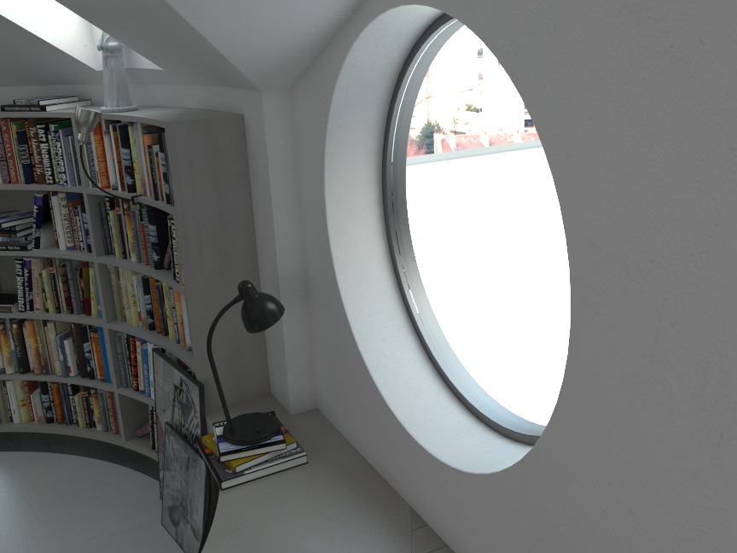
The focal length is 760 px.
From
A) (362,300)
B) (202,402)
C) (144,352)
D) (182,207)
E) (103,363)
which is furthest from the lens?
(103,363)

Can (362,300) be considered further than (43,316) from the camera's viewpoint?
No

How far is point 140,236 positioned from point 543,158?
59.2ft

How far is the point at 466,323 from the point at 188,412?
15.9 meters

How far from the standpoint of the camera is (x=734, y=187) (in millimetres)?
1308

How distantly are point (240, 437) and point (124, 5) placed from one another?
1.70 m

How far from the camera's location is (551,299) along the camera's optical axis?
19.7 m

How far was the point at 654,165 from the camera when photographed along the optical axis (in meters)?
1.46

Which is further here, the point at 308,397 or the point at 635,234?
the point at 308,397

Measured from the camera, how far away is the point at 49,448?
15.5 ft

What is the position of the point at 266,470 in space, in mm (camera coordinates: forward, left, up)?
(3080, 406, -773)

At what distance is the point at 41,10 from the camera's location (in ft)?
12.2

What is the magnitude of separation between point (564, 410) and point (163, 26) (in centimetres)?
186

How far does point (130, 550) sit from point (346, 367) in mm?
1572

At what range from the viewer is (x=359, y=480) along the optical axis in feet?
9.90

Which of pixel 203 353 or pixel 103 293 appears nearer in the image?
pixel 203 353

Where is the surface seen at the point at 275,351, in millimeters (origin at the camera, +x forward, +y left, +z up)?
(3594, 438, -349)

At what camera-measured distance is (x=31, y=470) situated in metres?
4.56

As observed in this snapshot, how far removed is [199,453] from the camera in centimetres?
357

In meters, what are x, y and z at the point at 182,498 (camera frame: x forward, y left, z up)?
(3.75, 0.90, -1.07)

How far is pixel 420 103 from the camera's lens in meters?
28.6

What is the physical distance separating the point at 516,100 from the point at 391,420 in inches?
1094

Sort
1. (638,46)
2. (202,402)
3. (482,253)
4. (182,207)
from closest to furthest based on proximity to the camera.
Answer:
1. (638,46)
2. (182,207)
3. (202,402)
4. (482,253)
